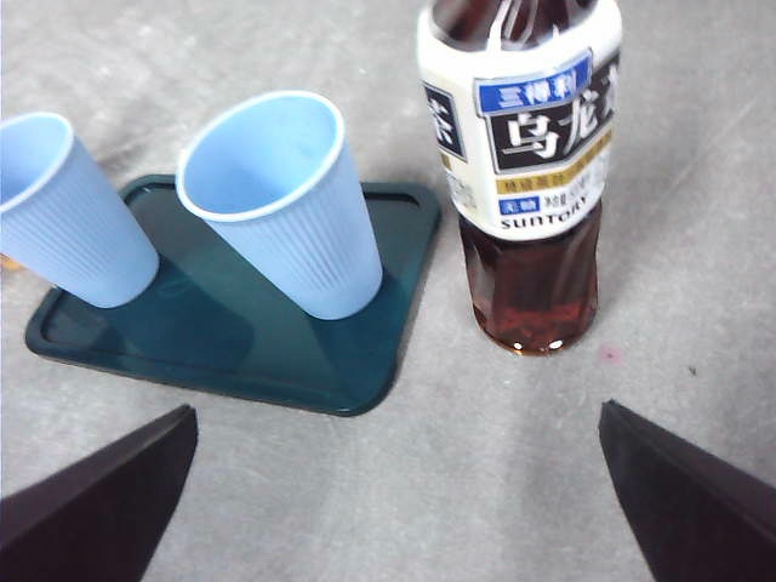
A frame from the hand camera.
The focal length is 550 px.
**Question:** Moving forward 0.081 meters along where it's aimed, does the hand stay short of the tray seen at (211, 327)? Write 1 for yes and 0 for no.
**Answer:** 1

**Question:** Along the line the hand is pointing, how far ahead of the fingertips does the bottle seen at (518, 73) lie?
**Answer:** 2 inches

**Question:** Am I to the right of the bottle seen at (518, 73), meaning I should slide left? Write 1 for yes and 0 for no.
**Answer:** 0

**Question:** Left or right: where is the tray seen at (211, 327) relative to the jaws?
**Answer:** Left

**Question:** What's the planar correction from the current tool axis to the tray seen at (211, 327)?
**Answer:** Left by 5 inches, then down by 3 inches

